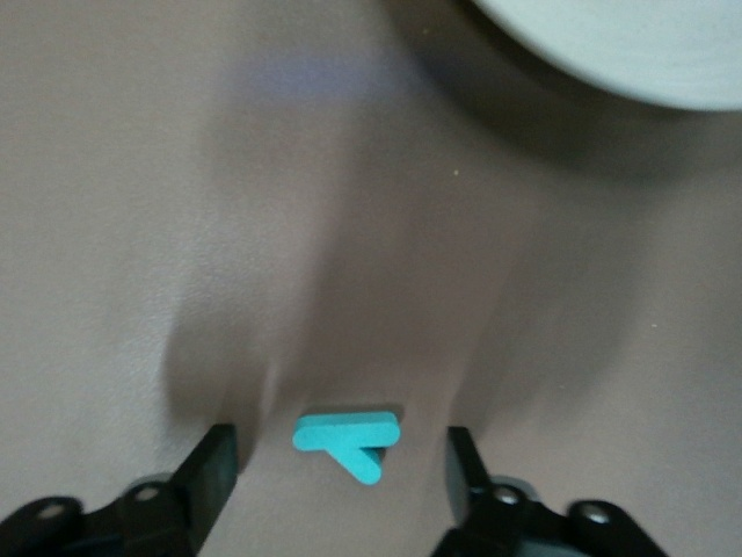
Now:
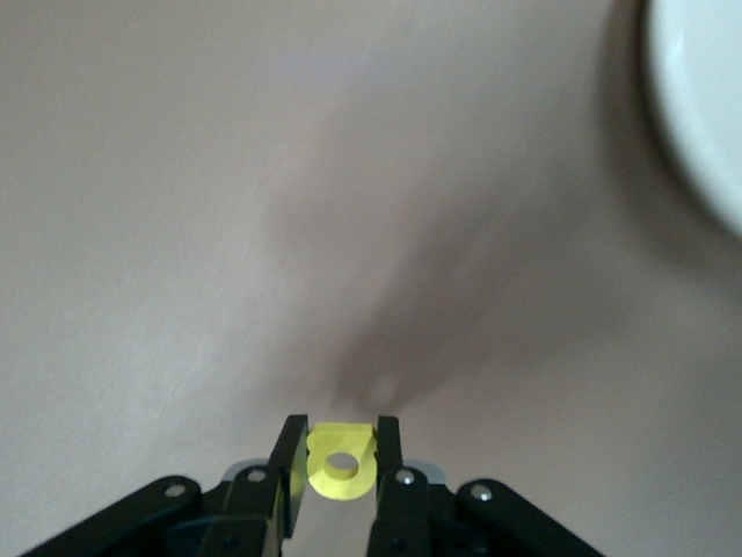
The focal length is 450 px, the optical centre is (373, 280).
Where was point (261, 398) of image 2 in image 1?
[32, 482]
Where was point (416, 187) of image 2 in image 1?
[132, 164]
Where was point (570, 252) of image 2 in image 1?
[372, 195]
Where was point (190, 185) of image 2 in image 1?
out of view
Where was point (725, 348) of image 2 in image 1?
[613, 267]
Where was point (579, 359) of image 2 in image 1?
[424, 330]
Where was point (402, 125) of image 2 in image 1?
[82, 82]
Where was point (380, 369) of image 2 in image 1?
[170, 409]
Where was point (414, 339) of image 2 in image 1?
[200, 361]
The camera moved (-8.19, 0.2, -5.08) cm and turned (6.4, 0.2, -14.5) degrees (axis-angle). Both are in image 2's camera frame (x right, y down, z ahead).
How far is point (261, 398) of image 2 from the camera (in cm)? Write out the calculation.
Same point in image 1: (32, 482)
Lens distortion: small
Corrected for the turn = (32, 482) rotated by (-6.4, -0.2, 14.5) degrees = (-35, 446)
Shift in x = -35 - 261 = -296 px
Pixels from centre = -35 - 373 = -408 px
Depth = (focal length * move right - pixels from centre * move ahead) / shift = (450 * (-8.19) - (-408) * (-5.08)) / (-296) = (-3685.5 - 2072.64) / (-296) = -5758.14 / (-296) = 19.5 cm
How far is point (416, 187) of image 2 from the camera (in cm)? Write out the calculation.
Same point in image 1: (132, 164)
Lens distortion: small
Corrected for the turn = (132, 164) rotated by (-6.4, -0.2, 14.5) degrees = (167, 161)
Shift in x = 167 - 416 = -249 px
Pixels from centre = 167 - 373 = -206 px
Depth = (focal length * move right - pixels from centre * move ahead) / shift = (450 * (-8.19) - (-206) * (-5.08)) / (-249) = (-3685.5 - 1046.48) / (-249) = -4731.98 / (-249) = 19.0 cm
